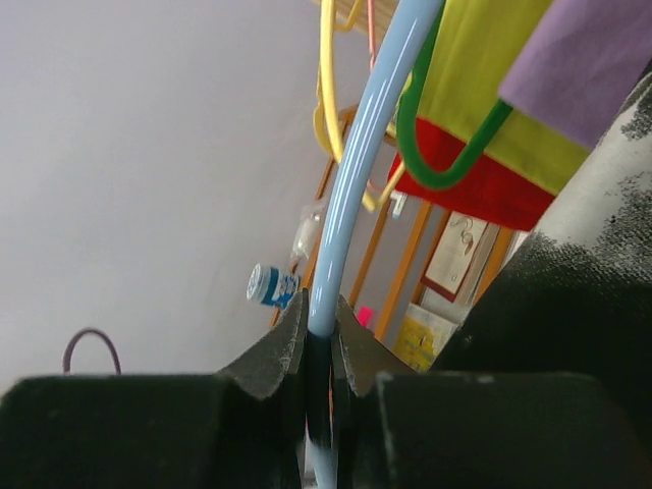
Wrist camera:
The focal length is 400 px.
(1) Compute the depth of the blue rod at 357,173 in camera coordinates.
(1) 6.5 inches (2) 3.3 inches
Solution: 2
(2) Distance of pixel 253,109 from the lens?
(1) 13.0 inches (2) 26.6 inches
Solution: 2
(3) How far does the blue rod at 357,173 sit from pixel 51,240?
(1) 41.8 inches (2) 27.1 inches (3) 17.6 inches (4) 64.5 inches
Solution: 2
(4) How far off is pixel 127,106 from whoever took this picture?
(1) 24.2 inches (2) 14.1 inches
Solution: 1
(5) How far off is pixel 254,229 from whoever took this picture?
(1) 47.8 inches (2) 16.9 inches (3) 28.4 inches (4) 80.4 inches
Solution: 3
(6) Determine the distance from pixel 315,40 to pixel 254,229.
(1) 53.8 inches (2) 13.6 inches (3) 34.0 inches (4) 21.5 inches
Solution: 2
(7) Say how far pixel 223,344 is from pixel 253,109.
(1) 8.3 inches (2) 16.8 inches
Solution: 2
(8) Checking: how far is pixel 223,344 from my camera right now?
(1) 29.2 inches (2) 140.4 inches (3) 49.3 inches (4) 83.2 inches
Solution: 1
